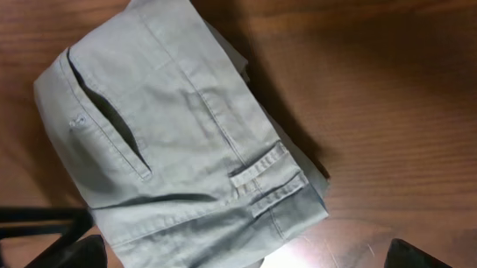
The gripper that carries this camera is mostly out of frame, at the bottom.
Question: Does reaching the cloth at (200, 195) mean moving the hand left or right?
[1] right
[2] left
Answer: [2]

Question: how far till the fingertips are even with the cloth at (200, 195)
[1] 10.4in
[2] 46.7in
[3] 22.0in
[4] 4.9in
Answer: [4]

